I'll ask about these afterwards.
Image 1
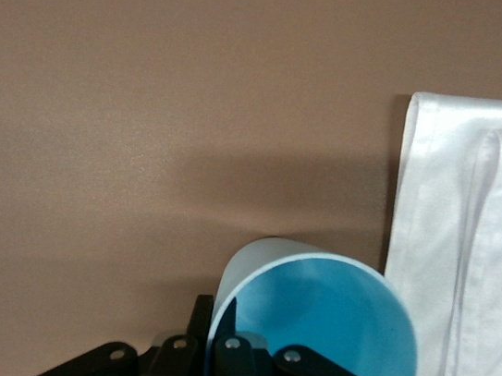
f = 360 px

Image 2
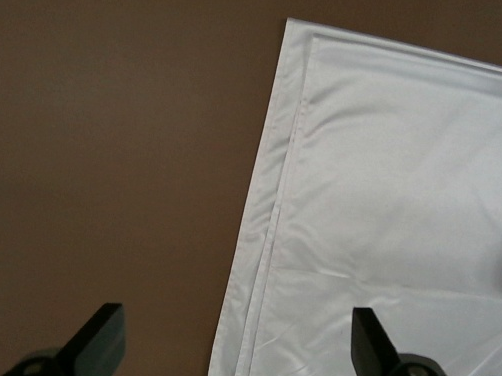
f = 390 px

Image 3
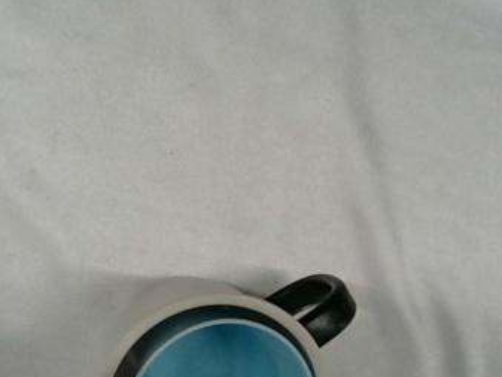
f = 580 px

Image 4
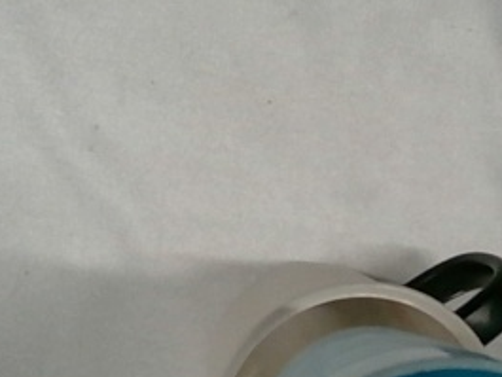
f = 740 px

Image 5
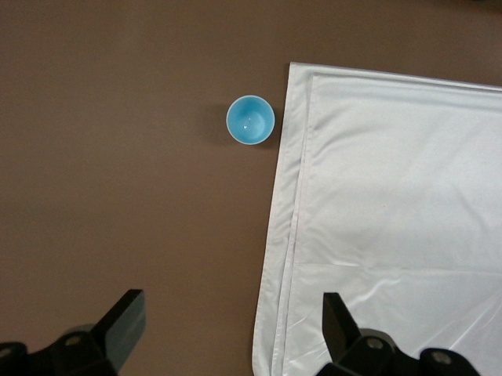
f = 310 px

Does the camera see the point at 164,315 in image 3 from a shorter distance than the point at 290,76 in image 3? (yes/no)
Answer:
Yes.
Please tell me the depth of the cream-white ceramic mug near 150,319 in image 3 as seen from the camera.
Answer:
Its depth is about 21.2 cm.
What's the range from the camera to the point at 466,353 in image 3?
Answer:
33.5 cm or so.
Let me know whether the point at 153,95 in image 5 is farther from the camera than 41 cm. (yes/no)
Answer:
Yes.
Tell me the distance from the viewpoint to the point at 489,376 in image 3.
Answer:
It's 33.7 cm away.
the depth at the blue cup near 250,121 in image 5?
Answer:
56.0 cm or so.
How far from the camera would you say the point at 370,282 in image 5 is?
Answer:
Roughly 59.1 cm.
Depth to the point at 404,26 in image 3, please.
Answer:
About 33.1 cm.
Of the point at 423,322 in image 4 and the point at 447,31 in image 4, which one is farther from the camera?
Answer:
the point at 447,31 in image 4
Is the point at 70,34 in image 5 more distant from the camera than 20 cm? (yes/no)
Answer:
Yes.
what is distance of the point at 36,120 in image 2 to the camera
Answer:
Close to 58.3 cm.
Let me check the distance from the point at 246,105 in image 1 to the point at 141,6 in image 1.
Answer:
About 7.9 cm.
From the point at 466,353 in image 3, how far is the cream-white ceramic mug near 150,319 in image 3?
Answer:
I get 21.1 cm.
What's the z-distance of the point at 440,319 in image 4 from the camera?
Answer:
Maybe 25.8 cm.
